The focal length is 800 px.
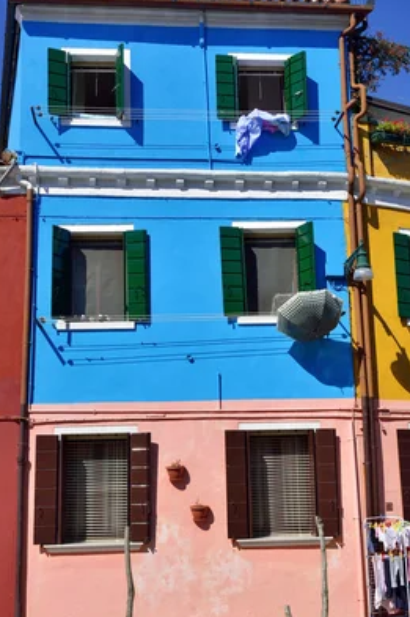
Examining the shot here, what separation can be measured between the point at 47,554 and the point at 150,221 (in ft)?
17.5

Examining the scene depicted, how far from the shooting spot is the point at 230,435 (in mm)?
12161

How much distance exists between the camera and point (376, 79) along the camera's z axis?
14.4 metres

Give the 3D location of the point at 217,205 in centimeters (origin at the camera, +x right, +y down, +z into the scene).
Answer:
(21, -167, 1310)

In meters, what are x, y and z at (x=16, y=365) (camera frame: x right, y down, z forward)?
(-2.87, 0.87, 12.24)

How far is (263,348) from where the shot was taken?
41.4ft

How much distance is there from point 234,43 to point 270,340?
5.17 meters

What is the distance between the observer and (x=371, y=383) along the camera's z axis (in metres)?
12.6

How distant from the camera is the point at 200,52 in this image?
1372 cm

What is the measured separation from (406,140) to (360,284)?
9.08 feet

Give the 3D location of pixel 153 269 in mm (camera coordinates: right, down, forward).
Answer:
(-820, -607, 12774)

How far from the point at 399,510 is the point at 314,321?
10.6 feet

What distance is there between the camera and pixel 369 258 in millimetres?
13222

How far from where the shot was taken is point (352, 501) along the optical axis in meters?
12.2

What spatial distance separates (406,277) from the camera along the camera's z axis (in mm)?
13194

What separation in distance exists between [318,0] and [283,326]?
5.72 meters

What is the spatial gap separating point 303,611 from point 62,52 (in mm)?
9584

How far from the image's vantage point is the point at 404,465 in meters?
12.5
